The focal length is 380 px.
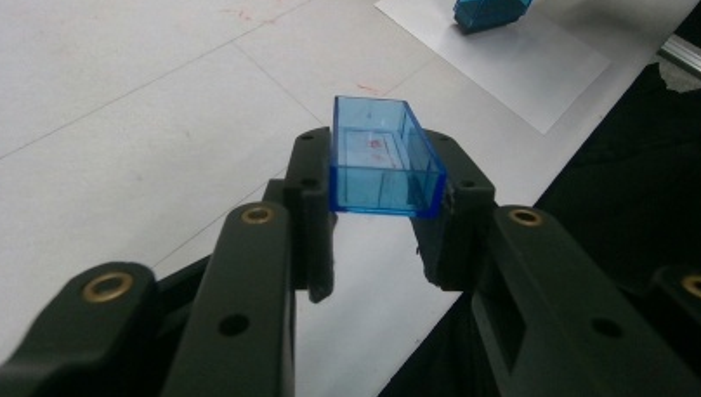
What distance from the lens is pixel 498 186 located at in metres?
0.216

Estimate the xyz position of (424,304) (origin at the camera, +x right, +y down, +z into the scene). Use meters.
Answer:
(0.035, 0.050, 0.179)

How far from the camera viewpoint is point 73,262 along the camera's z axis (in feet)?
0.532

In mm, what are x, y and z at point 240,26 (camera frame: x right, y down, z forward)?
(-71, -111, 241)

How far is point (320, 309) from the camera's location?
0.170m

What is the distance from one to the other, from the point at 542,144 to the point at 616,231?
0.065m

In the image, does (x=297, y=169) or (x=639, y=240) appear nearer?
(x=297, y=169)

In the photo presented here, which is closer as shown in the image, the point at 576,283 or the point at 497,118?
the point at 576,283

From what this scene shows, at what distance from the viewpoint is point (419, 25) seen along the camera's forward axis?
0.268m

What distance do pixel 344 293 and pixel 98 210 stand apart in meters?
0.122

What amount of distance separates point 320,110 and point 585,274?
0.179m

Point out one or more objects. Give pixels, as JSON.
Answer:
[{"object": "clear blue plastic cap", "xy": [380, 158]}]

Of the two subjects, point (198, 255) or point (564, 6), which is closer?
point (198, 255)

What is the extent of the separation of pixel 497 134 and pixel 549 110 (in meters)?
0.048

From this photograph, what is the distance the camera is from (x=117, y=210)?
175 millimetres

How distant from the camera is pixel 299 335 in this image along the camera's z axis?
16.4 cm

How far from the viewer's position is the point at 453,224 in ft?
0.289

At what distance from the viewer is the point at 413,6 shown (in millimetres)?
277
